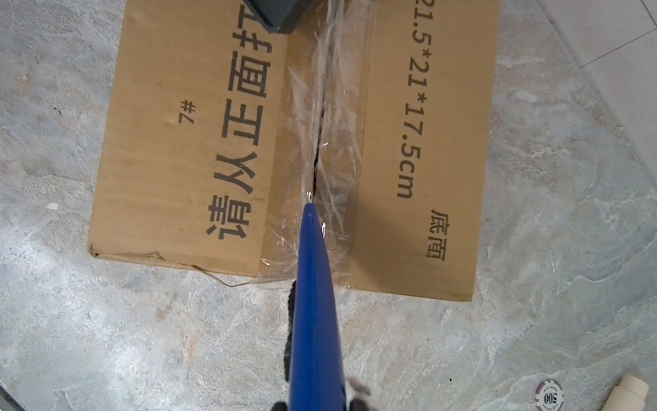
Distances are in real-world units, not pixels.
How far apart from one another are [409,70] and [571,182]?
0.382 meters

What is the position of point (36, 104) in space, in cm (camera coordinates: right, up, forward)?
(-27.2, 8.8, 31.4)

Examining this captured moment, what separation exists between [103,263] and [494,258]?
1.412ft

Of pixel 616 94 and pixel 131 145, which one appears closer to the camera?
pixel 131 145

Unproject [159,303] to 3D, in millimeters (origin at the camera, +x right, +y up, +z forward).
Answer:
(-166, -90, 327)

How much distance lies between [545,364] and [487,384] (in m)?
0.085

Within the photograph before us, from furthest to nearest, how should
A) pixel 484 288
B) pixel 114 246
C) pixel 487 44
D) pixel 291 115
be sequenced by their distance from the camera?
pixel 484 288 > pixel 487 44 > pixel 291 115 > pixel 114 246

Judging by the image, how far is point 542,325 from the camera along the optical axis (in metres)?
0.441

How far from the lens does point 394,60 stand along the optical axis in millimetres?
202

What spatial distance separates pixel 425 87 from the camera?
0.674ft

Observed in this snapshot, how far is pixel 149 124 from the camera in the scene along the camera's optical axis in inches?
6.48

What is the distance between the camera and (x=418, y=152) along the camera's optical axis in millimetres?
200

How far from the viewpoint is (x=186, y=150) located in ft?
0.549

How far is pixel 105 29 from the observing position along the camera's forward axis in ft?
1.100

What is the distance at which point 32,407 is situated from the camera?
0.292 m

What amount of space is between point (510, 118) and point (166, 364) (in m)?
0.474

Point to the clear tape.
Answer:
(332,115)

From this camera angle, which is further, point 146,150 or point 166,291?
point 166,291
